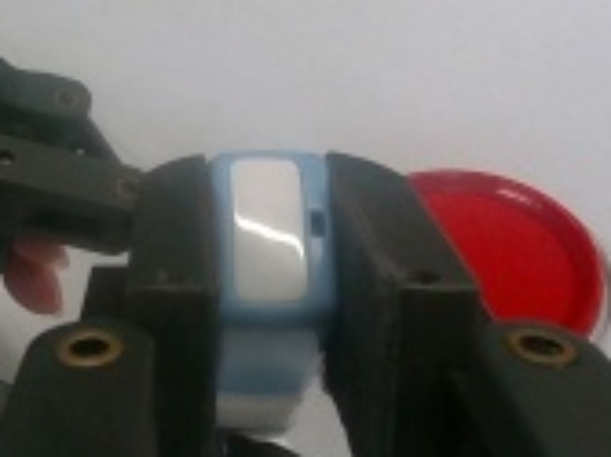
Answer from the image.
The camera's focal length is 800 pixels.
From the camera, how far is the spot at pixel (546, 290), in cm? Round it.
21 cm
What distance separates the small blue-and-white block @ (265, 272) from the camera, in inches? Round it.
4 in
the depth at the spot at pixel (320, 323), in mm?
91 mm
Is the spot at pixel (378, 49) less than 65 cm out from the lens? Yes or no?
Yes
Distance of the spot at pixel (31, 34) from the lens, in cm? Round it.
37 cm
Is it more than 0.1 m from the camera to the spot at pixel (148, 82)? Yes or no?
Yes
